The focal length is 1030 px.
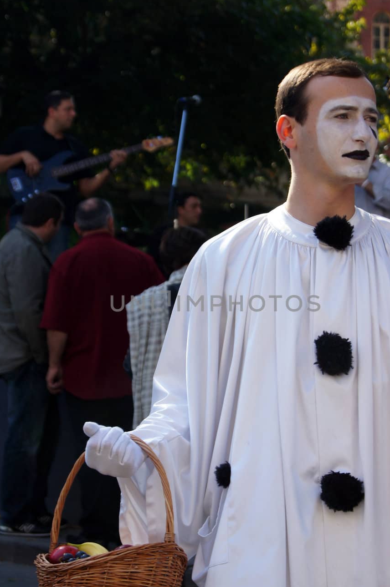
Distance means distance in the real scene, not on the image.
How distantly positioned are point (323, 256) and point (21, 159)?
6024mm

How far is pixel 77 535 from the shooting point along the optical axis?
6.57 metres

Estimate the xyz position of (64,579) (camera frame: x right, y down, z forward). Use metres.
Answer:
(-0.36, 0.80, 2.88)

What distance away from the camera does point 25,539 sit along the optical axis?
6603 mm

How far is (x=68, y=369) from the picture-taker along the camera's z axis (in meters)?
6.54

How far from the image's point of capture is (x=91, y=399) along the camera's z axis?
639cm

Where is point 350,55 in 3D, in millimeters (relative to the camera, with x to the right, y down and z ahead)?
(2595, -3977, 17267)

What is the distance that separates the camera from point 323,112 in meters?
3.01

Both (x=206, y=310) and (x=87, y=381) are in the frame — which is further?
(x=87, y=381)

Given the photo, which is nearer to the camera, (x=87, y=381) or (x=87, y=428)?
(x=87, y=428)

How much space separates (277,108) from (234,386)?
88 centimetres

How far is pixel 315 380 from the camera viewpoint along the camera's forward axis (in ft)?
9.22

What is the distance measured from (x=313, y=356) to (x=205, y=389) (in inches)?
13.8

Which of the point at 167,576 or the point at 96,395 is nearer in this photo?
the point at 167,576

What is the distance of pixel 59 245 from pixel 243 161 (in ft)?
28.0

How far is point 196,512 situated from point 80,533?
3671 mm

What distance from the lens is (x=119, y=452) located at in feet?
8.97

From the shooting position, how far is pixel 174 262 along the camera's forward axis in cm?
541

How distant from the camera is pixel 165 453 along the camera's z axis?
114 inches

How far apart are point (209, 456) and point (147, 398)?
2471 millimetres

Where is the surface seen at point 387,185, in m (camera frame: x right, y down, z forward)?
(1.28, -0.72, 6.84)
